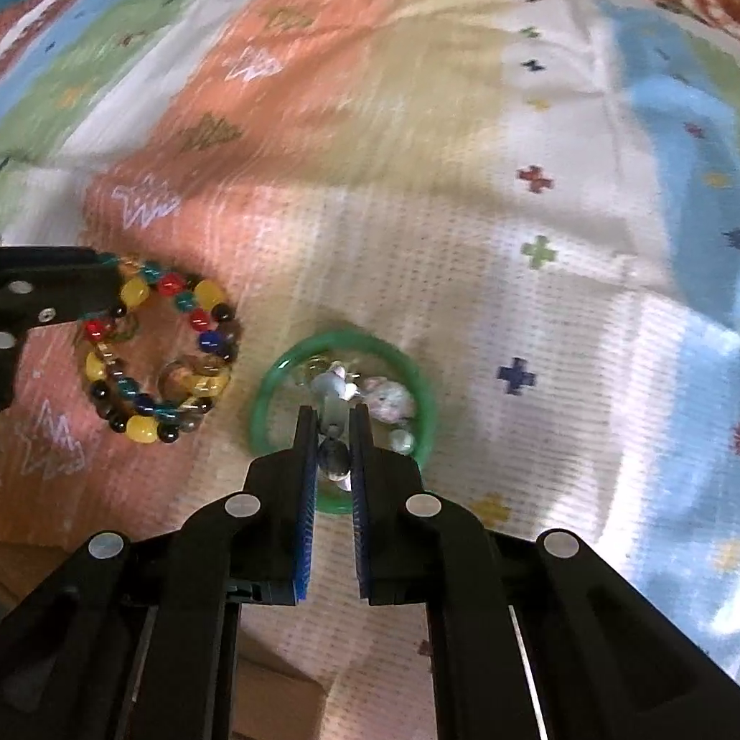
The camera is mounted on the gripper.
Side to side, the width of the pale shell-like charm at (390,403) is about 2.0 cm.
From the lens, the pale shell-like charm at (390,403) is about 17.1 cm away.
